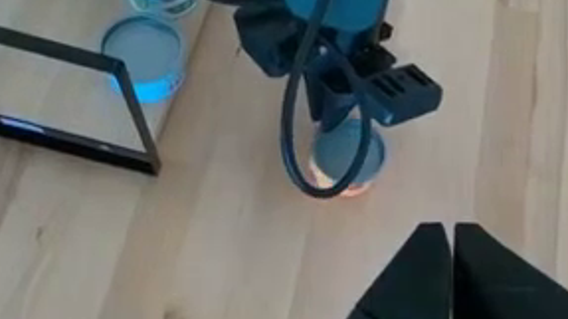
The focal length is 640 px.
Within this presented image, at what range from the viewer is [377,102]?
1.404 feet

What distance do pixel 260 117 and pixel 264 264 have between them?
13.2 centimetres

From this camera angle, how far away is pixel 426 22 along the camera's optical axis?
2.072 feet

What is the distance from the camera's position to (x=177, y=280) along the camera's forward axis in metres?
0.531

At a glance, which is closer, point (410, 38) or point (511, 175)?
point (511, 175)

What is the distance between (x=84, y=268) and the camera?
53.2 centimetres

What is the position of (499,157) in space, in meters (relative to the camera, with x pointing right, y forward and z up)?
(0.202, 0.581, 0.002)

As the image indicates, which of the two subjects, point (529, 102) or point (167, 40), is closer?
point (167, 40)

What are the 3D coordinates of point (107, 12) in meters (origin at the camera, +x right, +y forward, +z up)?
(-0.146, 0.566, 0.124)

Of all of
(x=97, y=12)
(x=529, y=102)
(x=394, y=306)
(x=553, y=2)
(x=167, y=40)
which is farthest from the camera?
(x=553, y=2)

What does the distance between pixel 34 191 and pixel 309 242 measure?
22.6 centimetres

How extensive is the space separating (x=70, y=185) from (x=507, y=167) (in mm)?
380

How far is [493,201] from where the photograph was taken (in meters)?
0.565

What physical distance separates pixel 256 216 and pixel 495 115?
246mm

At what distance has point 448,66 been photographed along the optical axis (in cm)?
61.4

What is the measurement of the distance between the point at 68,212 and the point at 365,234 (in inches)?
9.51

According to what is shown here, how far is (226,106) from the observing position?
588 millimetres

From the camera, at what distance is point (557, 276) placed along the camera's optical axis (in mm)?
541

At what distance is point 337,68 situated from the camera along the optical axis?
47.0 cm

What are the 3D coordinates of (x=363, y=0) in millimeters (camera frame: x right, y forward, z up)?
(48, 377, 94)

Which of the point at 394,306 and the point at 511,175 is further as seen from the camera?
the point at 511,175

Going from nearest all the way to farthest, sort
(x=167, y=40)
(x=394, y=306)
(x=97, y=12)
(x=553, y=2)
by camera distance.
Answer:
(x=394, y=306), (x=167, y=40), (x=97, y=12), (x=553, y=2)

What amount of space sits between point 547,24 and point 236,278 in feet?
1.330
